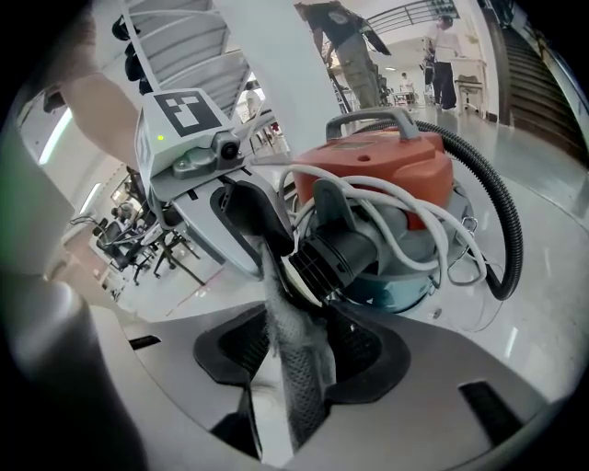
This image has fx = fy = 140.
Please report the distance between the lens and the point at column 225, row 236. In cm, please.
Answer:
Roughly 10.5 cm from the viewpoint.
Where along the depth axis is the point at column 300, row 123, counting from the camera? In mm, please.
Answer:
That's 523 mm.
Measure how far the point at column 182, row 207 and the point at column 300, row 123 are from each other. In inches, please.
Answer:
My estimate is 25.4 in.
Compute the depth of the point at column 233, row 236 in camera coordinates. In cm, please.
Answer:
I'd estimate 10.9 cm.
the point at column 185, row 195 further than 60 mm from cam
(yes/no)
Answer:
yes
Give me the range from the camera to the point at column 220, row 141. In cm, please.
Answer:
Close to 10.6 cm.
